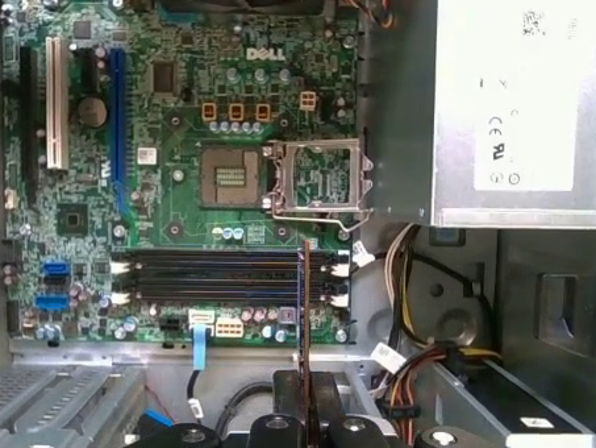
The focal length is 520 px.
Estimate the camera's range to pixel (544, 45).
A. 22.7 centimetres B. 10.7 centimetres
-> A
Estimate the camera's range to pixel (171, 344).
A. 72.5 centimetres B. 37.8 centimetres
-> B
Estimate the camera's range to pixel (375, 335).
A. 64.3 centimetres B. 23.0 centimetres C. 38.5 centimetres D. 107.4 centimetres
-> C
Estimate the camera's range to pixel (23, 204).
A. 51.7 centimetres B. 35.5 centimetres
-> B
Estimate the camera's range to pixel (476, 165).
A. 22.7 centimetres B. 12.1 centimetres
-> A
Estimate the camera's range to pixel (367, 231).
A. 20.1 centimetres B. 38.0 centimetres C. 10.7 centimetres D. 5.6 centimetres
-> B
